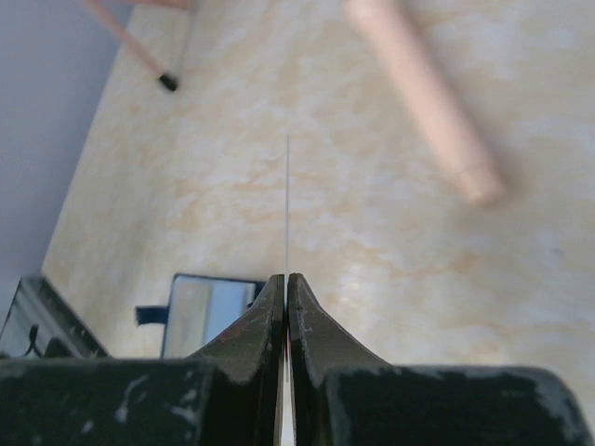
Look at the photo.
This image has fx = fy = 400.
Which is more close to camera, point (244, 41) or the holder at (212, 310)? The holder at (212, 310).
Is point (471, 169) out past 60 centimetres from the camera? No.
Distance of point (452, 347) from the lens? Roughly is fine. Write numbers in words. Twenty-eight centimetres.
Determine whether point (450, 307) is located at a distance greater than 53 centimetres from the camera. No.
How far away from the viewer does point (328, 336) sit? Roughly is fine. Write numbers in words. Nine centimetres.
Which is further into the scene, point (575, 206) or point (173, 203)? Point (173, 203).
